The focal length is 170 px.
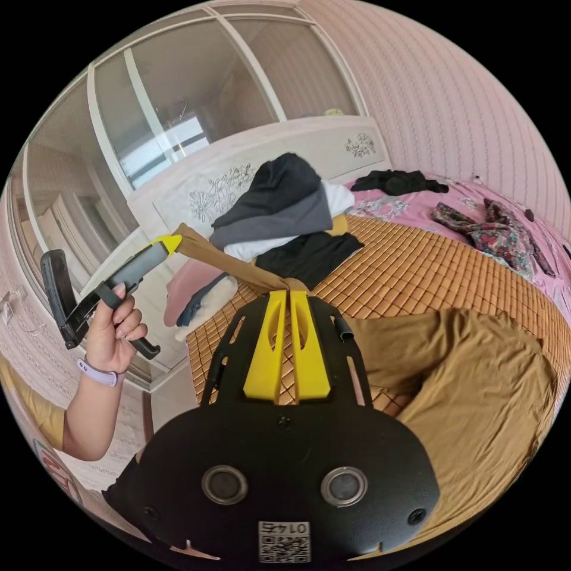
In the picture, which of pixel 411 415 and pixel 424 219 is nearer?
pixel 411 415

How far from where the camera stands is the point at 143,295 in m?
0.790

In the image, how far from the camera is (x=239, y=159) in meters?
0.693

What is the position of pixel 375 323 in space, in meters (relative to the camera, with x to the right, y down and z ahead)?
(0.174, 0.066, 0.294)

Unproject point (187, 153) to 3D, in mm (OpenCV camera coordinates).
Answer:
(-503, -696, 588)

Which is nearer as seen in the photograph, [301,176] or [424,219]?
[301,176]

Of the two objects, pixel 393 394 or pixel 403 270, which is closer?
pixel 393 394

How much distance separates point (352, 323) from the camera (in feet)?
1.044

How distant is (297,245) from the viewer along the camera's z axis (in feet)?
1.397

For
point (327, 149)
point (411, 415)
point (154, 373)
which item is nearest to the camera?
point (411, 415)

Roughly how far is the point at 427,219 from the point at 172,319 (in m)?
1.052

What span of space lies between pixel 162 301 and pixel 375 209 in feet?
4.240

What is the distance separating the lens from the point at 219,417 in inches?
1.71

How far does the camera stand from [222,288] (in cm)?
51.8

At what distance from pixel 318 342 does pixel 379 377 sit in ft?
0.757

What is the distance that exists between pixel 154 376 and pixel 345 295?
1.711 metres

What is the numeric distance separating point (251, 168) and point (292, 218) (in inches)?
23.75

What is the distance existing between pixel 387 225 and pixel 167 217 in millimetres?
971

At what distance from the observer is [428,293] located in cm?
31.7

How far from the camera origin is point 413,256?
41.0cm

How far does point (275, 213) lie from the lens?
0.396m

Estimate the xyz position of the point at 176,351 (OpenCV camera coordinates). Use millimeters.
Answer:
(-811, 459, 1033)

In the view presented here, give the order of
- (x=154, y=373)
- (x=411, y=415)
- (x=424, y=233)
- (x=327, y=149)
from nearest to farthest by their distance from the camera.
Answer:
1. (x=411, y=415)
2. (x=424, y=233)
3. (x=327, y=149)
4. (x=154, y=373)
